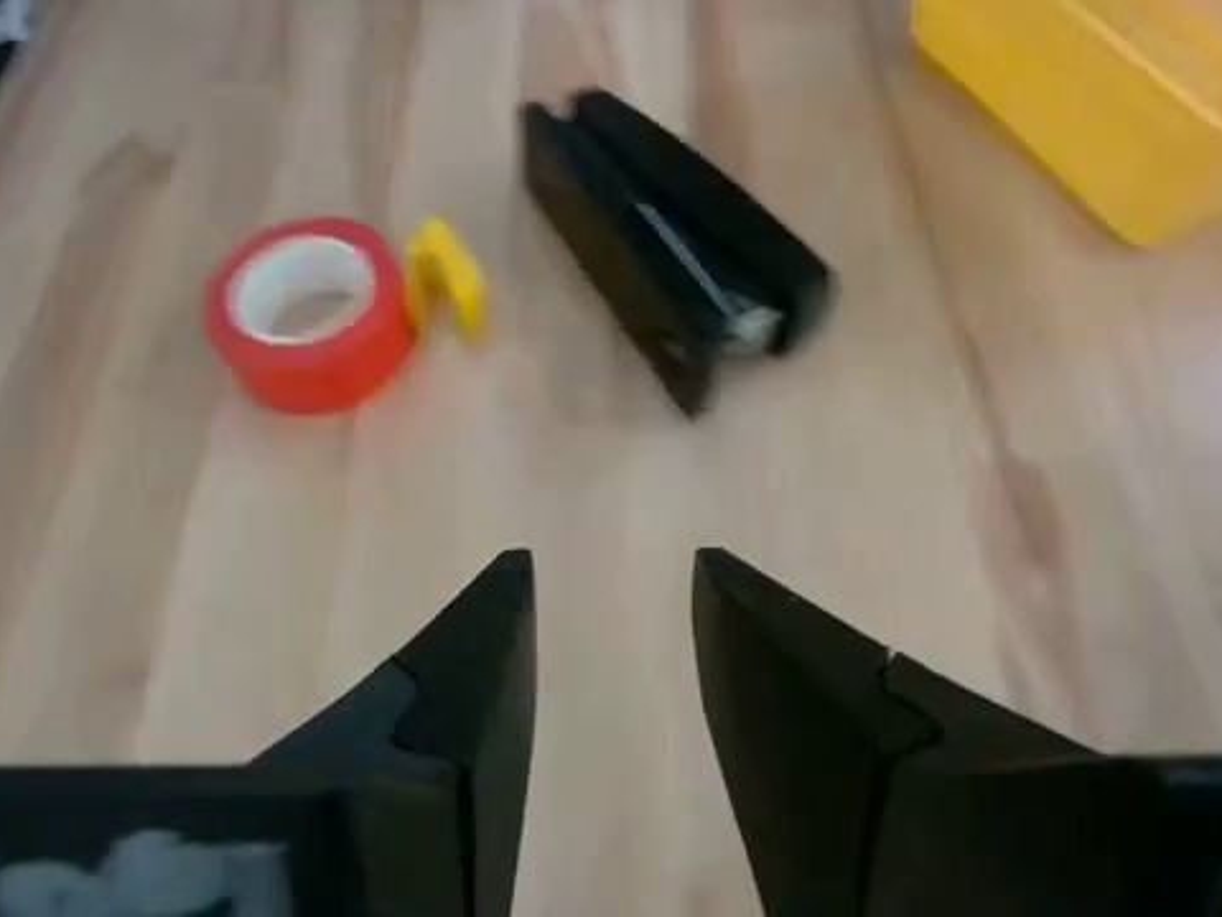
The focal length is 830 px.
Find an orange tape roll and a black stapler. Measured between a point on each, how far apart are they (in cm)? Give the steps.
Orange tape roll: at (311, 370), depth ≈ 24.2 cm
Black stapler: at (714, 284), depth ≈ 24.0 cm
Gap in the image plane ≈ 11.9 cm
Depth gap = 24.2 - 24.0 = 0.2 cm
Distance = sqrt(gap in the image plane^2 + depth gap^2) = sqrt(11.9^2 + 0.2^2) = 11.9 cm
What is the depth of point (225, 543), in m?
0.239
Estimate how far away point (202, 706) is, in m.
0.215
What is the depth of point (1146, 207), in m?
0.250
